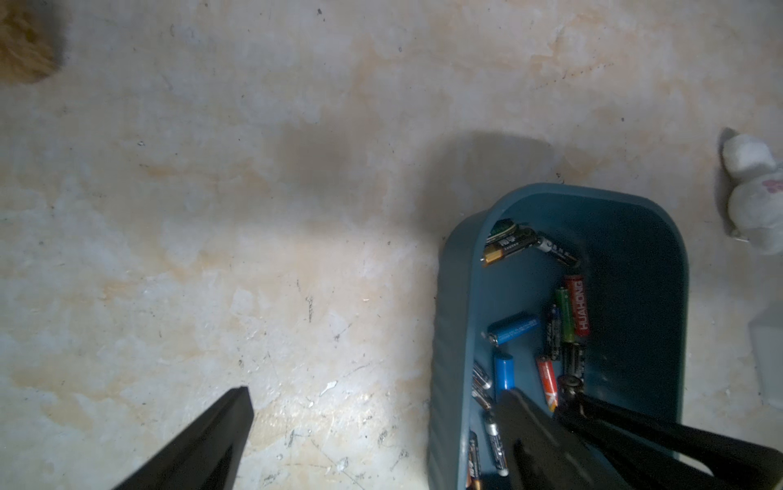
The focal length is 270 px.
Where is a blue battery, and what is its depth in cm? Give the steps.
Pixel: (504, 330)
Endpoints: (487, 338), (536, 316)
Size in the image = √((536 − 487)² + (338 − 316)²) = 54 px
Physical size ≈ 4.6 cm
Depth = focal length × physical size / size in the image = 270 × 4.6 / 54 = 23.0 cm
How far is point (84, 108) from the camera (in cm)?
16.2
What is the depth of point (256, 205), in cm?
18.3
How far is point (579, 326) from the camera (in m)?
0.23
